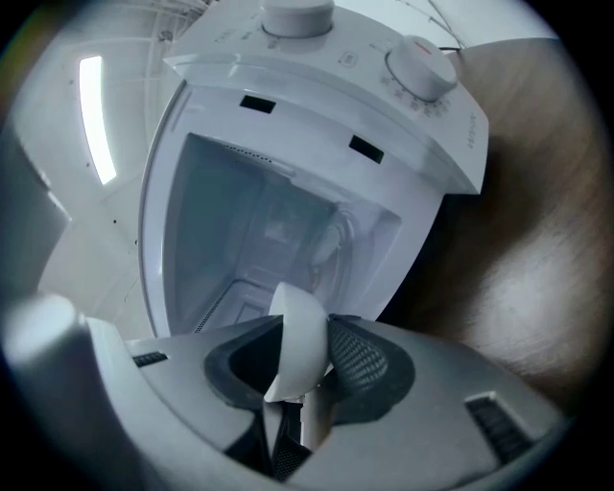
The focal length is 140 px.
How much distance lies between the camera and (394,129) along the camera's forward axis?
2.57 inches

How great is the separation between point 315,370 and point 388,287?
89mm

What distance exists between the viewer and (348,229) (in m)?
0.18

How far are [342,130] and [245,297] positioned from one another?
1.277ft

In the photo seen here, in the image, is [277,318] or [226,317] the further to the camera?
[226,317]

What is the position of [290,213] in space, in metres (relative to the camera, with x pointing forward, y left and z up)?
(0.348, 0.044, 0.075)

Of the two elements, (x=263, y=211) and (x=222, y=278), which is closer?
(x=222, y=278)

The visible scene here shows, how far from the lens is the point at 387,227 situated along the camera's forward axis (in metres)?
0.11

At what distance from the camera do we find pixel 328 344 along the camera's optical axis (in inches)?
3.80

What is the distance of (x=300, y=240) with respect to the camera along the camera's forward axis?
0.37 metres

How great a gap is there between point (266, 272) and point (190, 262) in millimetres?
257

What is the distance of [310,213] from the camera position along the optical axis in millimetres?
350

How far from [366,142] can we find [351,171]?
0.86 inches

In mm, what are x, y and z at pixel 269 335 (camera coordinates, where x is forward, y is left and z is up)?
(77, 24, -55)

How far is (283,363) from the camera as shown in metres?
0.08

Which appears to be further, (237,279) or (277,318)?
(237,279)

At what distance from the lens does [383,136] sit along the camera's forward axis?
7.1 centimetres
